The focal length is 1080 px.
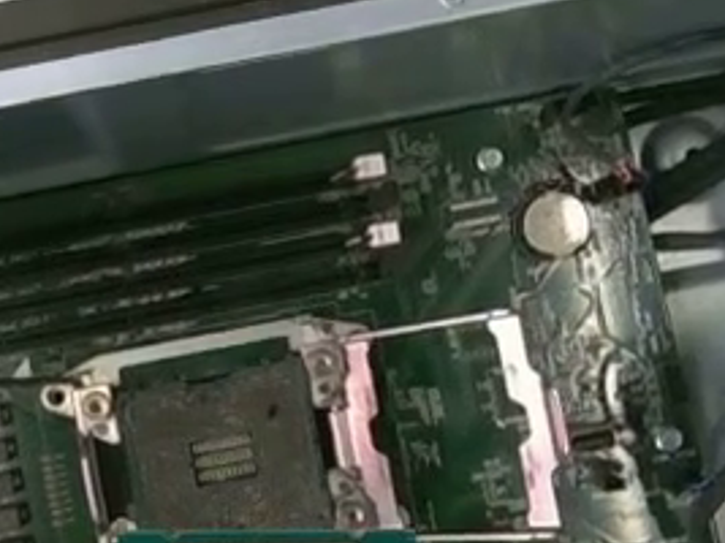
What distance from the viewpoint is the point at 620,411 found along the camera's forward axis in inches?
13.59

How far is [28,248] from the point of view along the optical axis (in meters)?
0.323

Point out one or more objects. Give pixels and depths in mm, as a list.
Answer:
- cpu cover (454, 430): 338 mm

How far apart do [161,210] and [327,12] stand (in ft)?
0.500

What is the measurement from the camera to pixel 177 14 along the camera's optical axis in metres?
0.186

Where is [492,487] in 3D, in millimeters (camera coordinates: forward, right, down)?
(339, 38, 66)

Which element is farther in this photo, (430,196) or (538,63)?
(430,196)

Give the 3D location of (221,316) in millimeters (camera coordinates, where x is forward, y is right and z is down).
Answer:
(330, -44, 14)

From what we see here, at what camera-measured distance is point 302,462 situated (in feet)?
1.074

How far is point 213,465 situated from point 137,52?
17.1cm

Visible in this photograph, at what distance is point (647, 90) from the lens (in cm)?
36.6

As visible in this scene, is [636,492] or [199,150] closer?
[199,150]

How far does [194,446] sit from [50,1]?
0.571 ft

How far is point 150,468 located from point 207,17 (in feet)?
0.574

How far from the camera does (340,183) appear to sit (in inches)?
13.09

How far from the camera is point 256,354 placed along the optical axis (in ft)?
1.082

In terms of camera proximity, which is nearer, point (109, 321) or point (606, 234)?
point (109, 321)

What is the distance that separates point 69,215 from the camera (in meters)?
0.325
